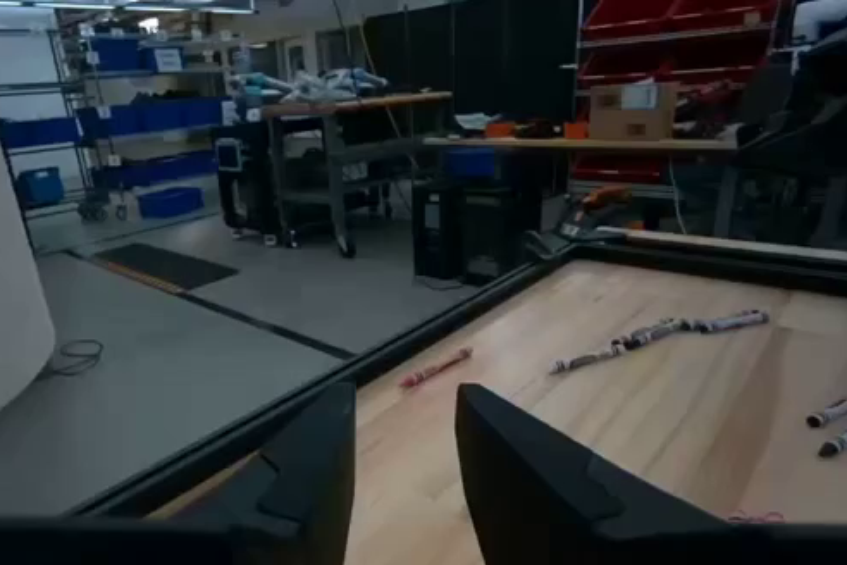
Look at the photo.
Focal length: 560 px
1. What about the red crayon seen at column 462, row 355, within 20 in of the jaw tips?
Yes
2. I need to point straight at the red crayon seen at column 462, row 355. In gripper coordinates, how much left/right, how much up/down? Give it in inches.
3.3 to the right; 6.2 down
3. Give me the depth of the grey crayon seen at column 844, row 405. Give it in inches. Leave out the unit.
15.7
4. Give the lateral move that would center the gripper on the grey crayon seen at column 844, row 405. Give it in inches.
13.4 to the right
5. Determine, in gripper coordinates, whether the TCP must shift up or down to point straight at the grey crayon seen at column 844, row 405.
down
